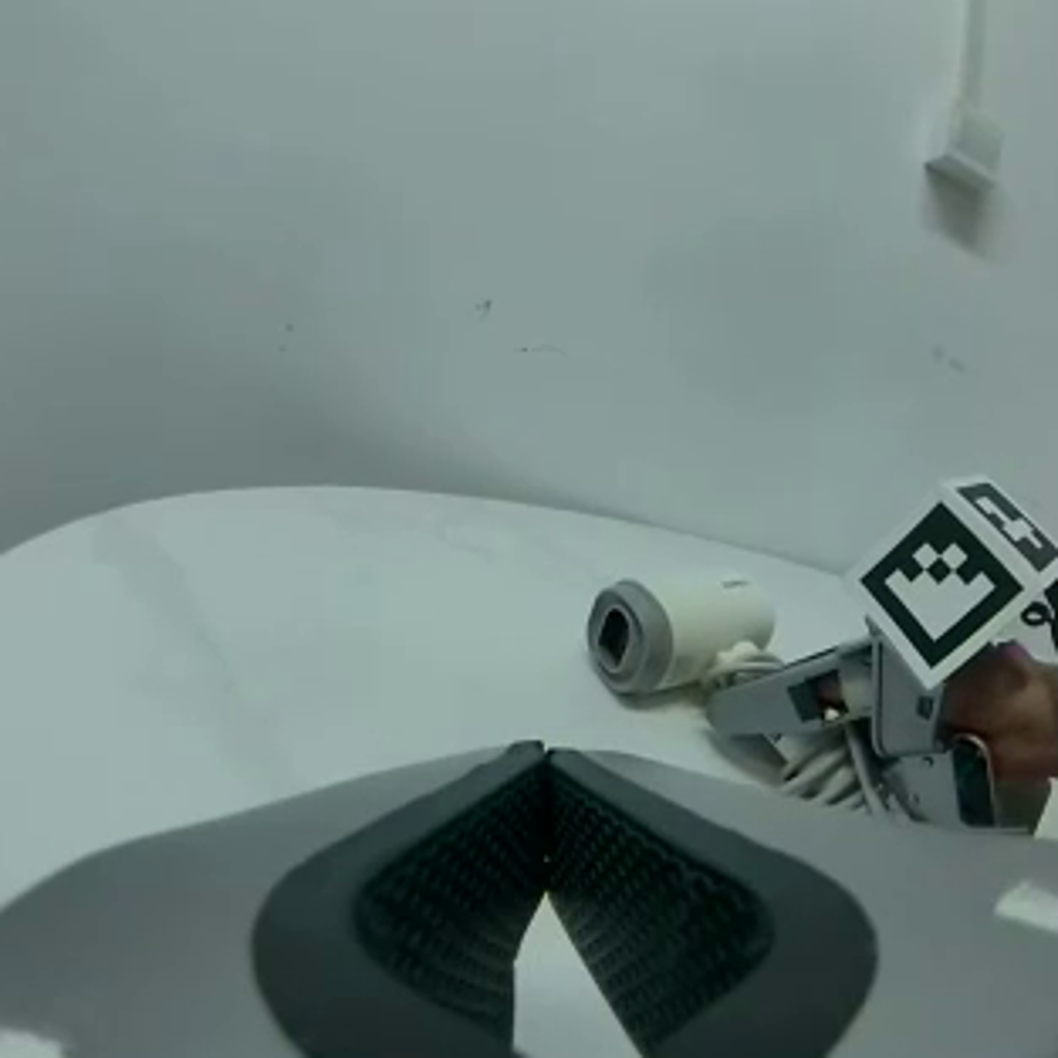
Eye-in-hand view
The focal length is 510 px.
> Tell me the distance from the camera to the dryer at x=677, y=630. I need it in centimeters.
30.1
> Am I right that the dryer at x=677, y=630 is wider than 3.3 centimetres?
yes
